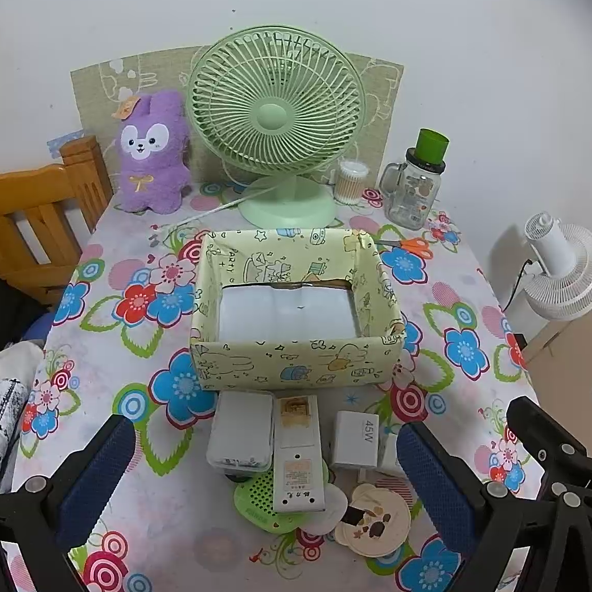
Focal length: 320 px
Measured point to point, the centred yellow box at (322, 256) and the purple plush toy at (153, 136) are 0.346 metres apart.
The estimated depth of the centred yellow box at (322, 256) from the camera is 0.374 metres.
The centred yellow box at (322, 256) is roughly 0.197 metres across.
The depth of the purple plush toy at (153, 136) is 0.430 metres.
